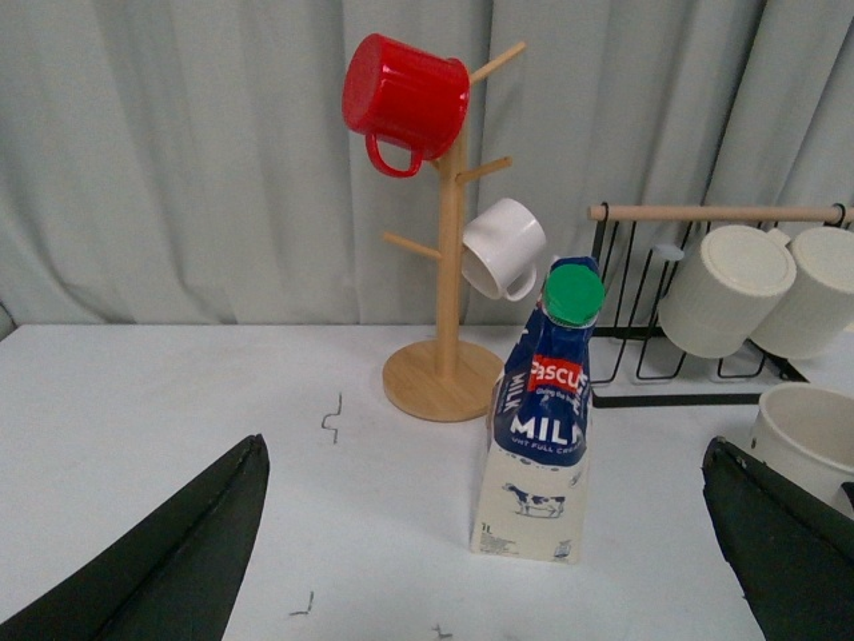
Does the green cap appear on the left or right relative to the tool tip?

right

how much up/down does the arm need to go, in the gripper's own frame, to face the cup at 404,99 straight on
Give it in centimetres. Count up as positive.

+2.5

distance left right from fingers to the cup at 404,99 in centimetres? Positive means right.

-2.3

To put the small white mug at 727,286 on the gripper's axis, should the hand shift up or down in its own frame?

down

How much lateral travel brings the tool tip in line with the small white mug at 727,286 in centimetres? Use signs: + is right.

+22.8

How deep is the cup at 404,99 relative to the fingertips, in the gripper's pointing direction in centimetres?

30.6

